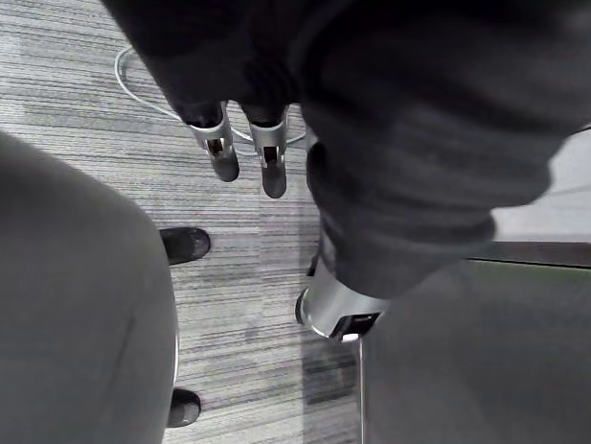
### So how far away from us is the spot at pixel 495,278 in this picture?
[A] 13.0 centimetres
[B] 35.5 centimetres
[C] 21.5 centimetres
C

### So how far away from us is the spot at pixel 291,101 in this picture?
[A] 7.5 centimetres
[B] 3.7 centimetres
A

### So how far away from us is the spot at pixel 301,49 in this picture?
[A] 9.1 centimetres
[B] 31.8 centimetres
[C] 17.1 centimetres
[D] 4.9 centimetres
D

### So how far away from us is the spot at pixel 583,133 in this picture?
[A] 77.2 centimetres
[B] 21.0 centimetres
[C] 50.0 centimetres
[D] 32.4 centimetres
C

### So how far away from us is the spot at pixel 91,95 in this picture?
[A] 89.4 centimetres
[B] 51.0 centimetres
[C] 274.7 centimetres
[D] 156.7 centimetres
B

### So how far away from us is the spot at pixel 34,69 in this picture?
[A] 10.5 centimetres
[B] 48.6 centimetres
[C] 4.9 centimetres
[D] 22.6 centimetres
B

